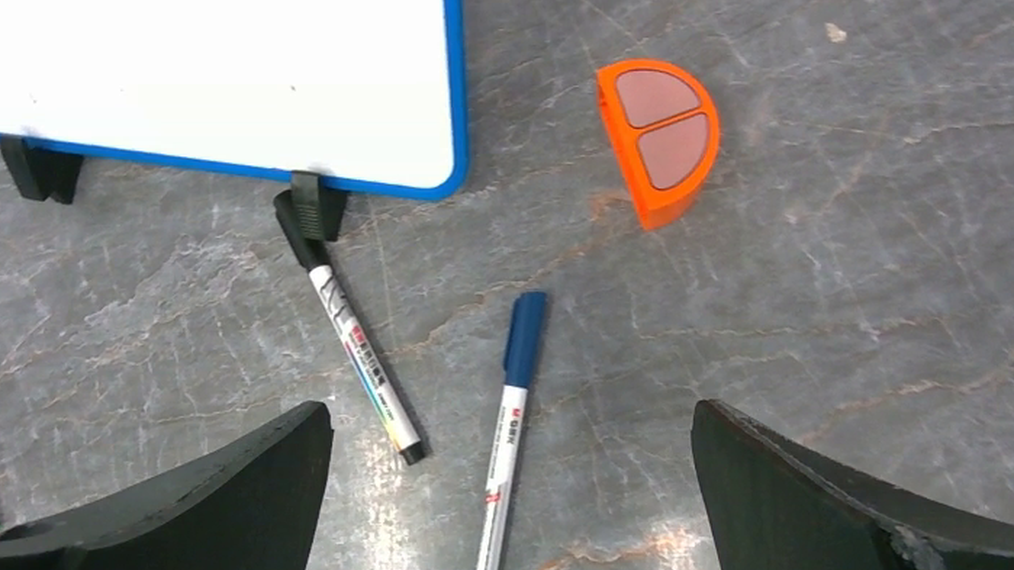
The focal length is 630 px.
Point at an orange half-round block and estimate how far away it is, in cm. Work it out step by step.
Location: (659, 115)
Opposite edges: (638, 59), (691, 204)
Size in the image = sqrt((691 - 638)**2 + (204 - 59)**2) = 154 px
True size ~ 6.2 cm
Depth = focal length * true size / size in the image = 630 * 6.2 / 154 = 25.4 cm
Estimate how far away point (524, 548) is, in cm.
26.8
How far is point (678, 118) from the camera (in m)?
0.247
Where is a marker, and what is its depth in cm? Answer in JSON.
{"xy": [531, 303], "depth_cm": 26.9}
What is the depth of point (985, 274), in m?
0.252
